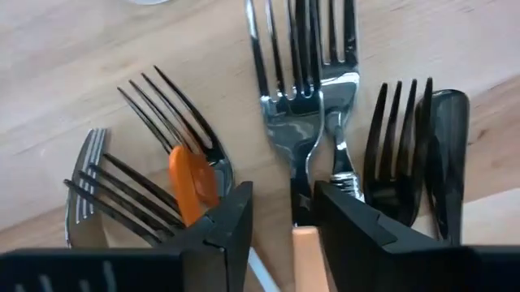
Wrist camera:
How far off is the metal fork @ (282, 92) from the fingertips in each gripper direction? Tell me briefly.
Roughly 0.2cm left, 4.1cm up and 0.7cm forward.
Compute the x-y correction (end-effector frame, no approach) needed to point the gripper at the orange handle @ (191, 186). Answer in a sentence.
Move 3.3cm left and 1.4cm up.
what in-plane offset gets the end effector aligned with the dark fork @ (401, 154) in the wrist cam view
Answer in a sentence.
Move 4.4cm right and 1.9cm up.
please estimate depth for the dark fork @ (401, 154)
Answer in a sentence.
The depth is 10.0cm.
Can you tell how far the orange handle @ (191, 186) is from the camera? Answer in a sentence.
Its depth is about 8.6cm.
